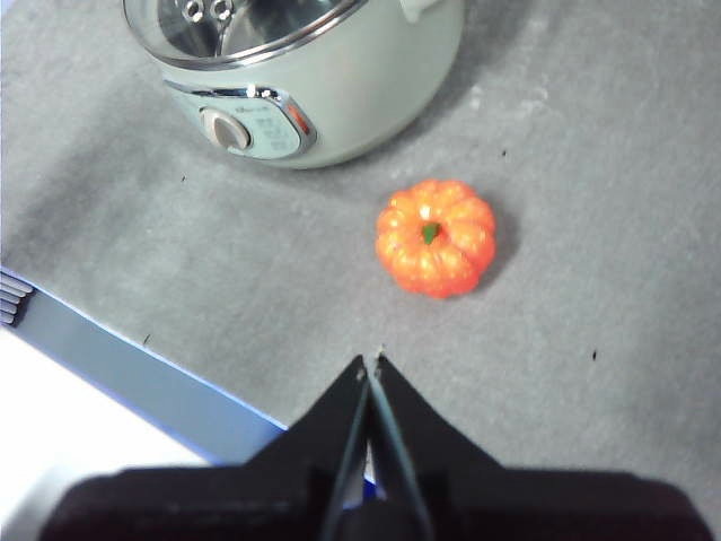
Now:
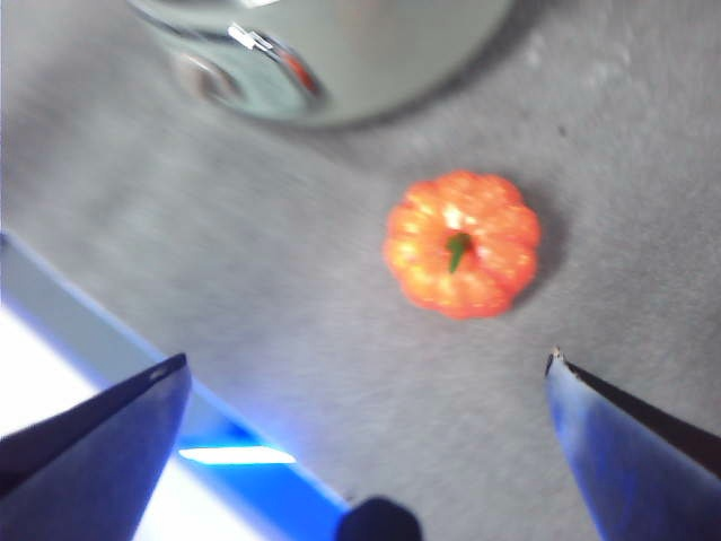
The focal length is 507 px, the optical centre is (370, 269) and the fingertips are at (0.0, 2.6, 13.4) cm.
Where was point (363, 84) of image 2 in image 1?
[349, 125]
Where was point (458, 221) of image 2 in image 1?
[429, 213]
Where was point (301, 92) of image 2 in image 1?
[299, 133]
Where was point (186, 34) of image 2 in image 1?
[208, 94]
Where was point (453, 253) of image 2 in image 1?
[428, 236]
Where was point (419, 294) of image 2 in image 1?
[405, 274]
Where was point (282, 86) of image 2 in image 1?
[284, 129]
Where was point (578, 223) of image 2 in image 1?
[524, 217]
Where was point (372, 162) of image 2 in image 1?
[357, 192]
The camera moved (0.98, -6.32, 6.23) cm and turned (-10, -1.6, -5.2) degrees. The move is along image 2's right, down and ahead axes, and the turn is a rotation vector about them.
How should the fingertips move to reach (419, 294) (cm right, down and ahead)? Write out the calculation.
Same point in image 1: (405, 274)
Lens distortion: small
With the camera's turn undone = (405, 274) rotated by (10, 1.6, 5.2) degrees = (423, 189)
Shift in y = 189 - 294 = -105 px
Pixels from centre = 189 - 269 = -80 px
Depth = (focal length * move down - pixels from centre * move ahead) / shift = (507 * (-6.32) - (-80) * 6.23) / (-105) = (-3204.24 - (-498.4)) / (-105) = -2705.84 / (-105) = 25.8 cm
Right of the camera = (x - centre x) * depth / focal length = (419 - 370) * 25.8 / 507 = 2.5 cm
Down from the camera = (y - centre y) * depth / focal length = (294 - 269) * 25.8 / 507 = 1.3 cm
Offset = (right, down, depth) - fingertips = (2.5, 1.3, 25.8) - (0.0, 2.6, 13.4) = (2.5, -1.3, 12.4) cm
Would closing now pinch that exact spot? no
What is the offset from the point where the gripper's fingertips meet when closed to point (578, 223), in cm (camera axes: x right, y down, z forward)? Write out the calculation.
Same point in image 1: (524, 217)
Lens distortion: small
With the camera's turn undone = (524, 217) rotated by (10, 1.6, 5.2) degrees = (553, 140)
Shift in y = 140 - 223 = -83 px
Pixels from centre = 140 - 269 = -129 px
Depth = (focal length * move down - pixels from centre * move ahead) / shift = (507 * (-6.32) - (-129) * 6.23) / (-83) = (-3204.24 - (-803.67)) / (-83) = -2400.57 / (-83) = 28.9 cm
Right of the camera = (x - centre x) * depth / focal length = (578 - 370) * 28.9 / 507 = 11.9 cm
Down from the camera = (y - centre y) * depth / focal length = (223 - 269) * 28.9 / 507 = -2.6 cm
Offset = (right, down, depth) - fingertips = (11.9, -2.6, 28.9) - (0.0, 2.6, 13.4) = (11.9, -5.2, 15.5) cm
Would closing now pinch that exact spot? no
